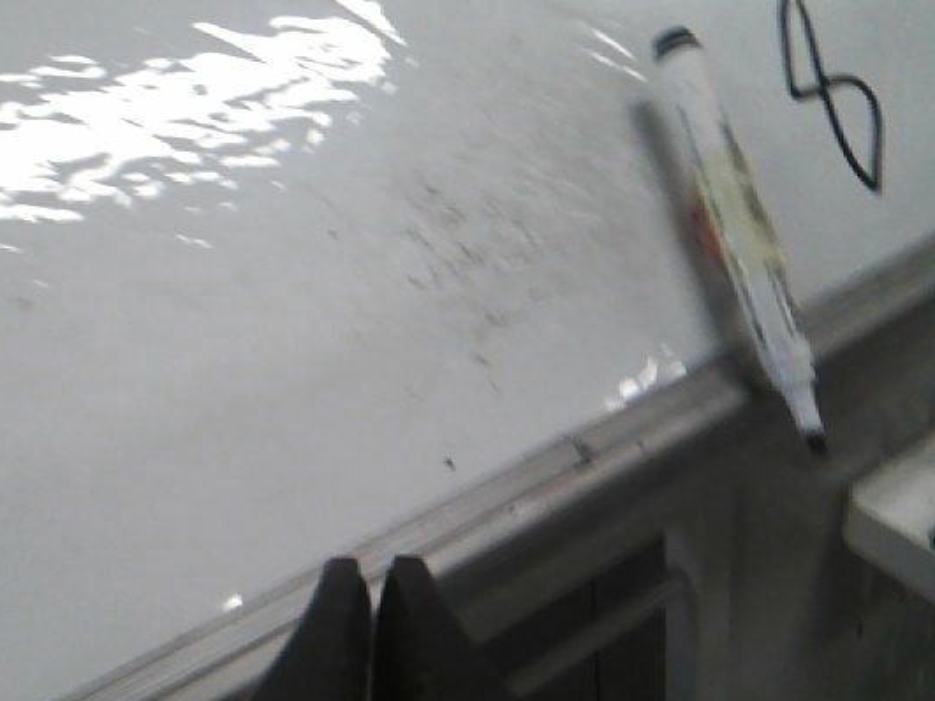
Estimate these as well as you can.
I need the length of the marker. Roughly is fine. Somewhere around 6 inches.
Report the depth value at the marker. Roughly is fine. Somewhere near 11 inches.
